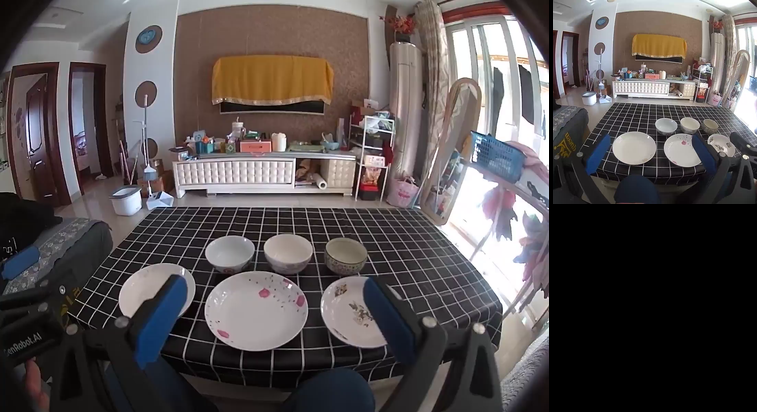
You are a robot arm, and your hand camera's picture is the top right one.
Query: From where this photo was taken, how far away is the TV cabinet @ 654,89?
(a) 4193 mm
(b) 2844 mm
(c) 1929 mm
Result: (c)
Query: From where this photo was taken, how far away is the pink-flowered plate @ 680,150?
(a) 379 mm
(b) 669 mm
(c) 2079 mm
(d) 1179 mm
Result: (a)
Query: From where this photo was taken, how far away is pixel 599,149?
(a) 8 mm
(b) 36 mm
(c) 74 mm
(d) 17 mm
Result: (c)
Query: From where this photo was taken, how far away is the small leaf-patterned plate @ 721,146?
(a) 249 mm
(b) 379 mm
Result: (b)
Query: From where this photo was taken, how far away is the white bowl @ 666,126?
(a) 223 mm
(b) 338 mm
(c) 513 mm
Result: (c)
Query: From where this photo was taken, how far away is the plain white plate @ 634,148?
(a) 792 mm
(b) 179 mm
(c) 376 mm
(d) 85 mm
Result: (c)
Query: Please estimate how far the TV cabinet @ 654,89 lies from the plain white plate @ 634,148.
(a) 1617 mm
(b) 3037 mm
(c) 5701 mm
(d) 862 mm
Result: (a)
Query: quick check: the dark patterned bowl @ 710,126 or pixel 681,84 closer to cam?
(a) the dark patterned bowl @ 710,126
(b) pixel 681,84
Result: (a)
